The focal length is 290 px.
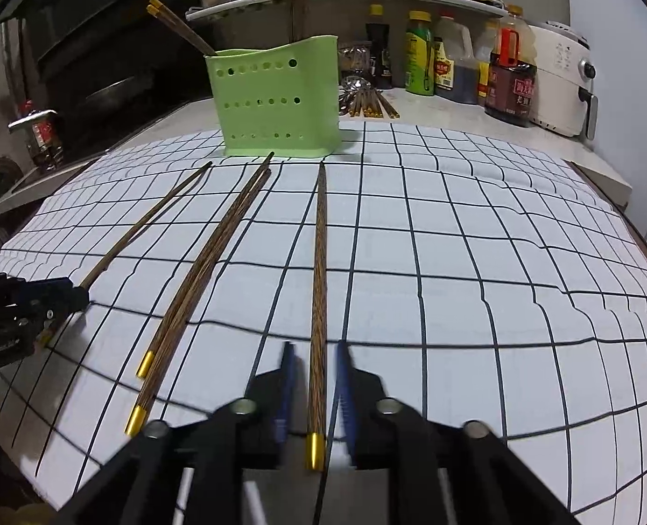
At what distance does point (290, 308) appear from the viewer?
0.151 metres

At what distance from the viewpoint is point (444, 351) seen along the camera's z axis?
12.7 centimetres

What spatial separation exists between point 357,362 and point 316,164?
0.214 m

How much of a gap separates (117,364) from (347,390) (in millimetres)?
132

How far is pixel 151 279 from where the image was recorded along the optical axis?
17.4 centimetres

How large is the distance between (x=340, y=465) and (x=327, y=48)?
0.329 meters

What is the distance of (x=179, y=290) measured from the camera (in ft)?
0.529

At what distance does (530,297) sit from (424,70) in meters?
0.678

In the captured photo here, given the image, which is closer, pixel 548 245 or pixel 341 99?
pixel 548 245

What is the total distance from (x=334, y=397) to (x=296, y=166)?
23.0cm

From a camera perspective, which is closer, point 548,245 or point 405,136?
point 548,245

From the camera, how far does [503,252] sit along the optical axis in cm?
17.6

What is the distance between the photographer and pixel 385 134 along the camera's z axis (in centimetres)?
35.6

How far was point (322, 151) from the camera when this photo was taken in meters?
0.298

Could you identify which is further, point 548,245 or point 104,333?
point 548,245

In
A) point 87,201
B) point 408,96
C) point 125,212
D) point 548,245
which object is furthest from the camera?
point 408,96

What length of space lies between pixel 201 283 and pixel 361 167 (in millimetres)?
188

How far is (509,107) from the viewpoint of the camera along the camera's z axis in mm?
455

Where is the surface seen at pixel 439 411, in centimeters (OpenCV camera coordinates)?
(5.1, 6.4, 10.6)

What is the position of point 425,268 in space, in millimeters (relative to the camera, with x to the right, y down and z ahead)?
(63, 3, 169)

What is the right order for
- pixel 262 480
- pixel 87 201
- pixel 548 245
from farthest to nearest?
pixel 87 201
pixel 548 245
pixel 262 480

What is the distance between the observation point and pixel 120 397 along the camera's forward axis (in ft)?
0.362

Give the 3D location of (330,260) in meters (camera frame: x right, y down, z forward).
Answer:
(0.004, -0.001, 0.178)
